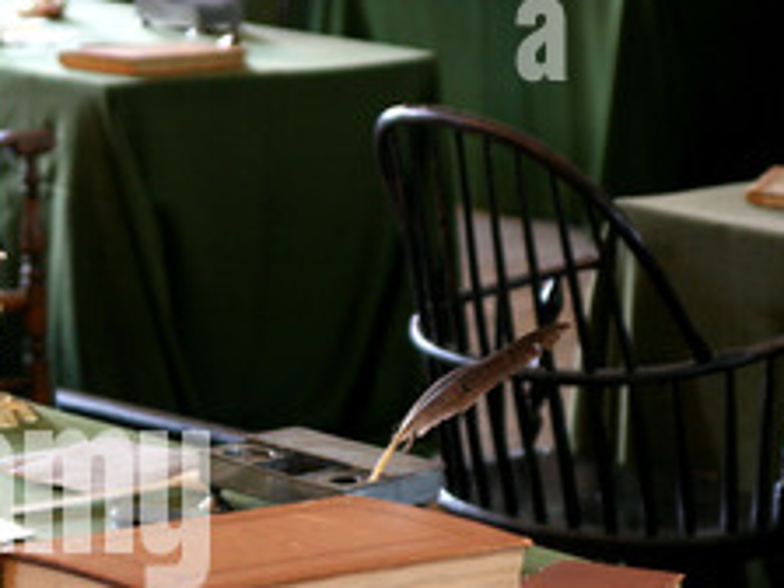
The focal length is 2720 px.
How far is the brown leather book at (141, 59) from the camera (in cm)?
511.7
